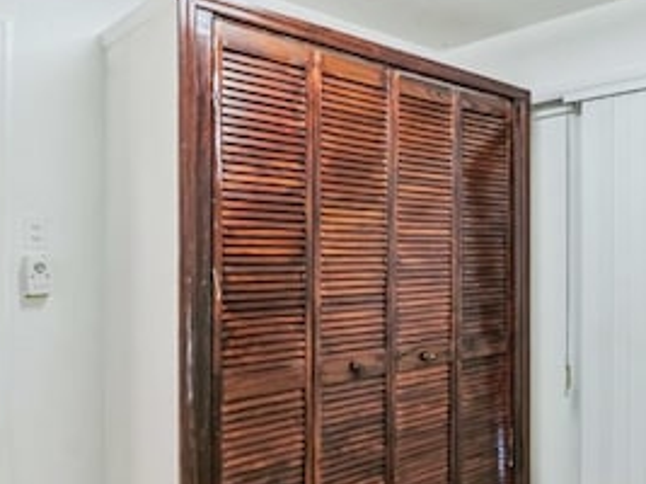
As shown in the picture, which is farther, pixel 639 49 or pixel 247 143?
pixel 639 49

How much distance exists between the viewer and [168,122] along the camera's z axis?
2188 mm

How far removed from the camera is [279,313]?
2.31 metres

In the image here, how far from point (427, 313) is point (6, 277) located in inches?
58.9

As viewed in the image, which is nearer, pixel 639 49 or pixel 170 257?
pixel 170 257

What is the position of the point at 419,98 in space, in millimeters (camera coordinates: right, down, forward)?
(404, -583, 2716)

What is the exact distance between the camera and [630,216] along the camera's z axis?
2.73 metres

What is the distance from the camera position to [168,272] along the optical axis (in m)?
2.17

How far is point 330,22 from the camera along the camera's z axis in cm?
327

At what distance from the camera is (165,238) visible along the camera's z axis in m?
2.18

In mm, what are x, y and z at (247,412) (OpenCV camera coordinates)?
(-223, 545, 2231)

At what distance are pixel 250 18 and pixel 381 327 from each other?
119cm

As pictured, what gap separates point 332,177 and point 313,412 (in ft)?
2.70

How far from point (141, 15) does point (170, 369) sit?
113 centimetres

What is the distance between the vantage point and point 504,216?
3058mm

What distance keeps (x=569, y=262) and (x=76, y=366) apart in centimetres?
215

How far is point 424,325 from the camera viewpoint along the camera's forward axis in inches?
108

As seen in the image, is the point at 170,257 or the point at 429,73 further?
the point at 429,73

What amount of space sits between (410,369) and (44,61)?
1.72 meters

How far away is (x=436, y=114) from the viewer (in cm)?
278

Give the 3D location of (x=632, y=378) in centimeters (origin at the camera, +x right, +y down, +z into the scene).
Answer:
(134, 59, 273)
